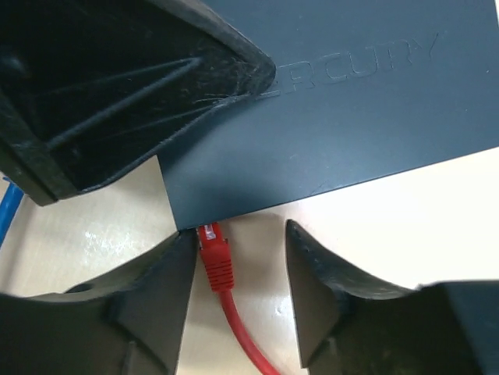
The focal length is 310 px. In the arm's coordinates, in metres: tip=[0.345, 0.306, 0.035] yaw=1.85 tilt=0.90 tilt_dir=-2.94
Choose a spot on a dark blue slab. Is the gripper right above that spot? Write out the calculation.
Dark blue slab: at (385, 90)
Going straight down, the gripper lands at: (239, 228)
Offset right in the picture ≈ 0.062 m
Offset up in the picture ≈ 0.060 m
Picture right, in the arm's axes = (cos(yaw), sin(yaw)) = (cos(1.85), sin(1.85)) = (-0.276, 0.961)
Picture up, in the arm's axes = (-sin(yaw), cos(yaw)) = (-0.961, -0.276)
Move = offset right × picture right + offset up × picture up = 0.062 × (-0.276, 0.961) + 0.060 × (-0.961, -0.276) = (-0.075, 0.043) m
New position = tip + move = (0.345, 0.306) + (-0.075, 0.043) = (0.270, 0.349) m
Length of the move = √((-0.075)² + 0.043²) = 0.086 m
Lined up (within 0.02 m)? 0.086 ≥ 0.02, so no
